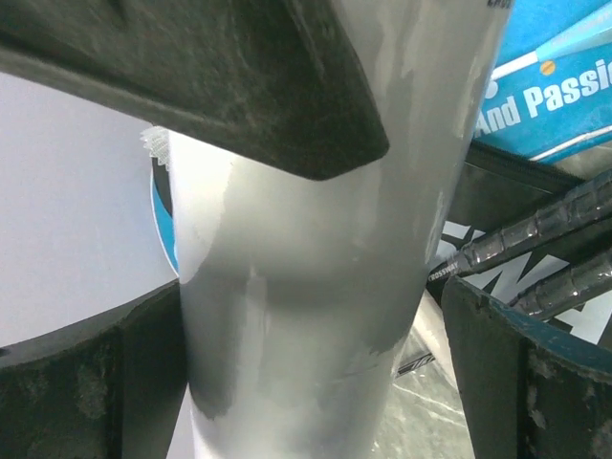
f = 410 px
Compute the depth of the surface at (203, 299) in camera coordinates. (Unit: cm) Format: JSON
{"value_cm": 9.0}
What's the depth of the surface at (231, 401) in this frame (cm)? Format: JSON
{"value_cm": 10.0}
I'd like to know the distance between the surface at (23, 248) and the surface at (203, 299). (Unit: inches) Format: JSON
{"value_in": 21.9}
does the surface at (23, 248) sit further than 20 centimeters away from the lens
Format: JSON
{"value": true}
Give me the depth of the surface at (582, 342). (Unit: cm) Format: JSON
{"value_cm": 8.2}
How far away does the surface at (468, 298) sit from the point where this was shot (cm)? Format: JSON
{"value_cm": 11.4}
